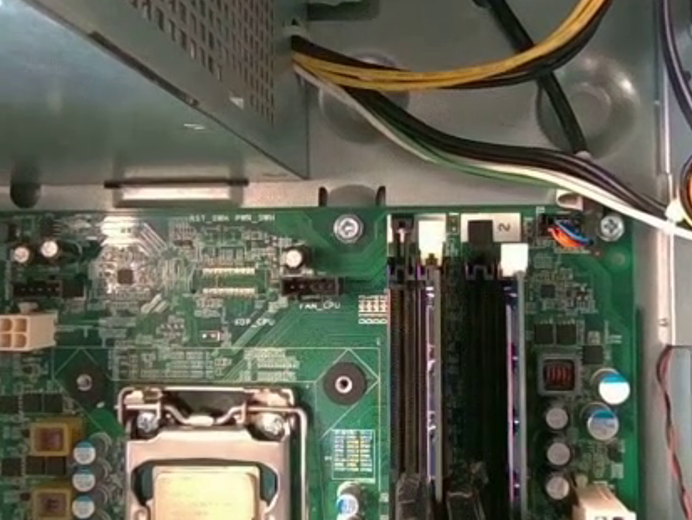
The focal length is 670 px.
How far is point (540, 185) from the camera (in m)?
0.184
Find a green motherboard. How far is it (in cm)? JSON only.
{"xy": [198, 301], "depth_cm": 18.9}
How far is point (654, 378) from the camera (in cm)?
18.8
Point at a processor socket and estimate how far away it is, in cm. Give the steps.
Location: (205, 509)
Endpoints: (126, 500), (305, 494)
Apparent size = sqrt((305 - 126)^2 + (500 - 494)^2) = 179 px
True size ≈ 4.9 cm
Depth = focal length * true size / apparent size = 670 * 4.9 / 179 = 18.3 cm
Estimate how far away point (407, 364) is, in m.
0.167
